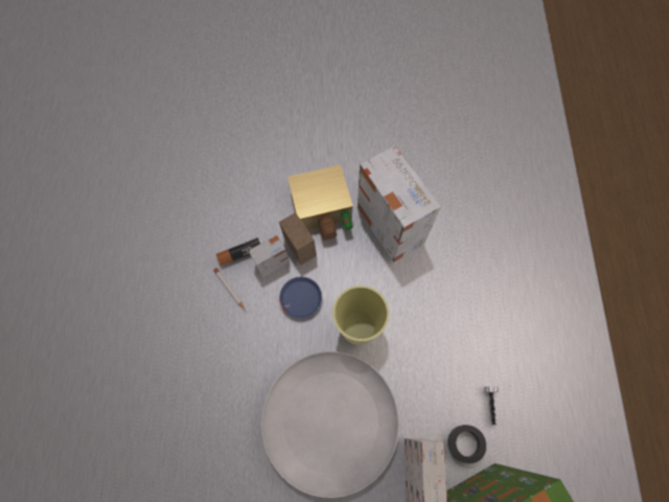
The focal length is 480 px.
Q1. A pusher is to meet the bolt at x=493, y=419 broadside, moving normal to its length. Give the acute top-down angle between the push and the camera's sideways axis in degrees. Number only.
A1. 5

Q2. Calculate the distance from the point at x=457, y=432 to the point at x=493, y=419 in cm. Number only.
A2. 6

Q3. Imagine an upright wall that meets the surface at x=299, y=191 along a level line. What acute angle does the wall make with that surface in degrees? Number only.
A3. 90

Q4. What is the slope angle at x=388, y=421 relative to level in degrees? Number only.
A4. 34

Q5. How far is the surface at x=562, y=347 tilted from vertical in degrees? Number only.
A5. 90

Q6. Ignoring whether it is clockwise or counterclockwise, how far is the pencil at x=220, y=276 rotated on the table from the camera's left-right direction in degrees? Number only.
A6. 52

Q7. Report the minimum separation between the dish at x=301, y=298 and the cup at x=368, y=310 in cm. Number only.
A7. 4

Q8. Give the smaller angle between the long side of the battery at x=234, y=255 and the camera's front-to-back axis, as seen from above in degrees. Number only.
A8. 70

